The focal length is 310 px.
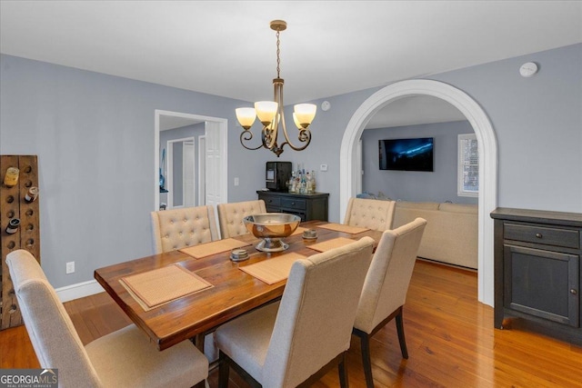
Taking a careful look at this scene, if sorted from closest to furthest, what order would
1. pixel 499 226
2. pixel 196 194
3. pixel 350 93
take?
pixel 499 226
pixel 350 93
pixel 196 194

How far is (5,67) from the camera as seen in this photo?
8.68 feet

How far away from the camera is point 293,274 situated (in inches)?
43.9

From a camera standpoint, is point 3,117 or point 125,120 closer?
point 3,117

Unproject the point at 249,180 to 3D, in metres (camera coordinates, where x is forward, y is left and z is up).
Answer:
(4.59, 0.62, 0.20)

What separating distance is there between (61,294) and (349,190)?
3303 mm

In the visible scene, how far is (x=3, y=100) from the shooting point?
2.64 m

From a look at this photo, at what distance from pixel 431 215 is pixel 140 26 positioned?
144 inches

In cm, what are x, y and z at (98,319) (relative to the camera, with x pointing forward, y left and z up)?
(267, 168, -110)

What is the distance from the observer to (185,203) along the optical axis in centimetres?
801

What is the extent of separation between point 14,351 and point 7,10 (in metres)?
2.29

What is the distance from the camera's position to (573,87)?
2455 mm

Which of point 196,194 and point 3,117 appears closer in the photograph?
point 3,117

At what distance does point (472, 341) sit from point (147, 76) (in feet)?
12.7

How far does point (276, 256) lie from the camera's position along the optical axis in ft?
6.23

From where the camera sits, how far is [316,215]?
4.02m

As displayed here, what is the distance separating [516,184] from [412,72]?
145 centimetres

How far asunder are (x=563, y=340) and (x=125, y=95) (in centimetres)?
454

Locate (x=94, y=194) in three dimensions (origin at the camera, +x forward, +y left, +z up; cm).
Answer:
(315, 203, -1)

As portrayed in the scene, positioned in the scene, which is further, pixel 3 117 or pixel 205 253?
pixel 3 117

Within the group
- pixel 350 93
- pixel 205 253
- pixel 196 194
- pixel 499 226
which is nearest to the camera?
pixel 205 253

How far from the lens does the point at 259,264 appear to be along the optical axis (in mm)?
1753

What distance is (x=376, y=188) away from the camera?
25.5 ft
